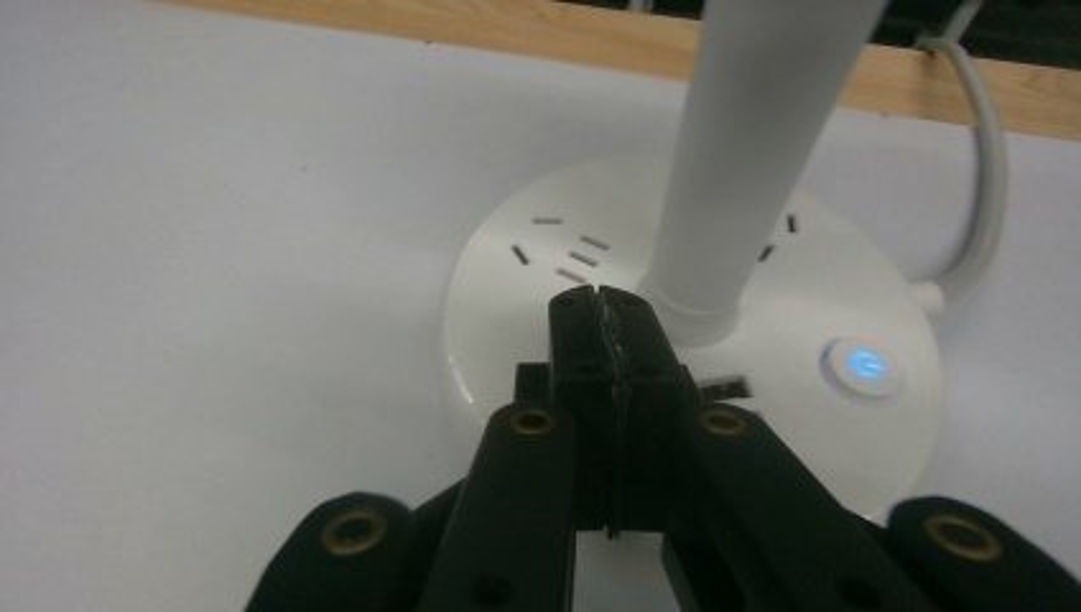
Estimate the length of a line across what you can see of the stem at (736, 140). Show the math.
Actual size ≈ 2.2 cm
Endpoints: (683, 114), (802, 172)
Apparent size = √((802 − 683)² + (172 − 114)²) = 132 px
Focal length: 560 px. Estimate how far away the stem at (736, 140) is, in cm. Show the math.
Depth = focal length × actual size ÷ apparent size = 560 × 2.2 ÷ 132 = 9.3 cm
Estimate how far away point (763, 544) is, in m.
0.052
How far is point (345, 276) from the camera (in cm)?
17.5
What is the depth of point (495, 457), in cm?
6.5
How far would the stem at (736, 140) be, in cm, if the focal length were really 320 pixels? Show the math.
Depth = focal length × actual size ÷ apparent size = 320 × 2.2 ÷ 132 = 5.3 cm
